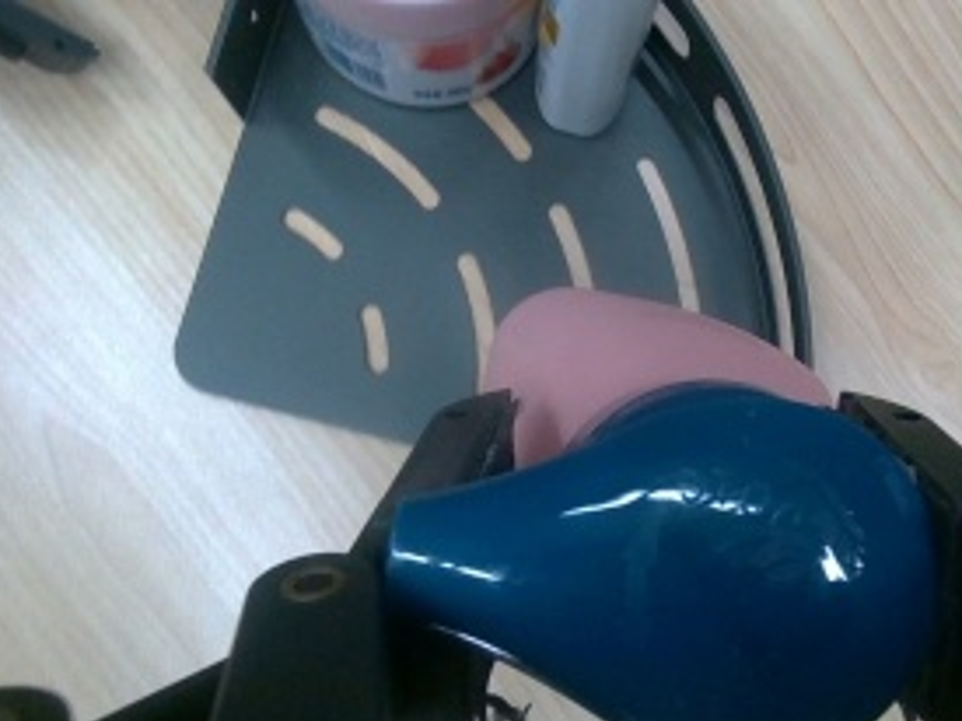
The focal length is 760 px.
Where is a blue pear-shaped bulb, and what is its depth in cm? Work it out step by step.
Pixel: (687, 568)
Opposite edges: (535, 470), (919, 671)
Span in pixels = sqrt((919 - 535)^2 + (671 - 470)^2) = 433 px
True span: about 4.5 cm
Distance = focal length * true span / span in pixels = 760 * 4.5 / 433 = 7.9 cm
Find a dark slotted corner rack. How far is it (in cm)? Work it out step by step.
Pixel: (271, 341)
Opposite edges: (218, 220), (788, 220)
Span in pixels = 788 - 218 = 570 px
True span: about 20.6 cm
Distance = focal length * true span / span in pixels = 760 * 20.6 / 570 = 27.5 cm
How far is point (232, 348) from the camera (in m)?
0.27
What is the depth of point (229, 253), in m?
0.28
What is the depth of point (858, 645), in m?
0.07
